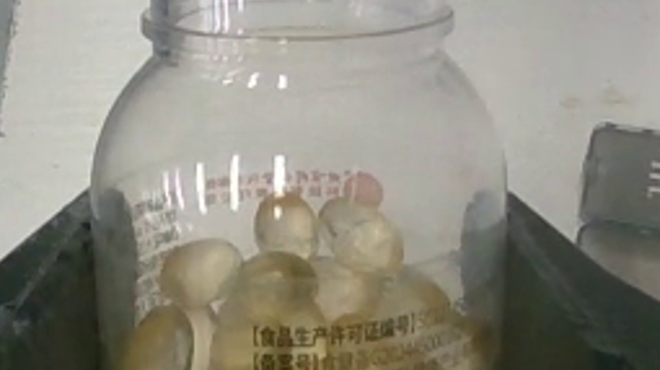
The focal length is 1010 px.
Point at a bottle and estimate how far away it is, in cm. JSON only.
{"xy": [301, 166], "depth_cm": 10.5}
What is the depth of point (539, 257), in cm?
11.5
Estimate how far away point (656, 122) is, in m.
0.308
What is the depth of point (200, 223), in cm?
10.7
